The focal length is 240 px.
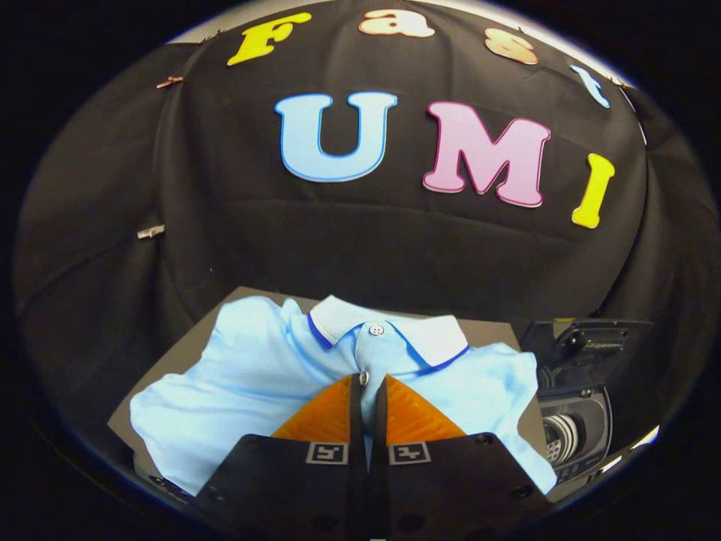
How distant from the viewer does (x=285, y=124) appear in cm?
49.6

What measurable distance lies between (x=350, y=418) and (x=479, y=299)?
2.430 ft

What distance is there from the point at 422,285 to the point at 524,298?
0.380 m

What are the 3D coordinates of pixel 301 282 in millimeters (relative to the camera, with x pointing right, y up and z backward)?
(-190, -45, -764)

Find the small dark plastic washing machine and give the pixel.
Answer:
[573, 432]

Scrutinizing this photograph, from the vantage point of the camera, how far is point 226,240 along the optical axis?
710mm

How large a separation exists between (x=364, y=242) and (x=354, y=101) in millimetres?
451

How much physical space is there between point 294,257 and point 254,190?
26.1 cm

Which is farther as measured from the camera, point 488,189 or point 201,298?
point 201,298

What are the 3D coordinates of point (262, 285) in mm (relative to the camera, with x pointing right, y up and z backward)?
(-340, -60, -791)

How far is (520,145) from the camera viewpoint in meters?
0.456

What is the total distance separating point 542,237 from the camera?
57.8 centimetres

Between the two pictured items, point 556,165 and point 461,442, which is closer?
point 461,442

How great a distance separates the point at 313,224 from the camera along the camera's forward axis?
2.147ft

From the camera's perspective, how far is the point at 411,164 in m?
0.547

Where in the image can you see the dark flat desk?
(194, 342)

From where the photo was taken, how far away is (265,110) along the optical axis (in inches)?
18.45

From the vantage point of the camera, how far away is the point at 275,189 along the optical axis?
0.605 meters

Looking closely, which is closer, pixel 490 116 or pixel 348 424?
pixel 348 424
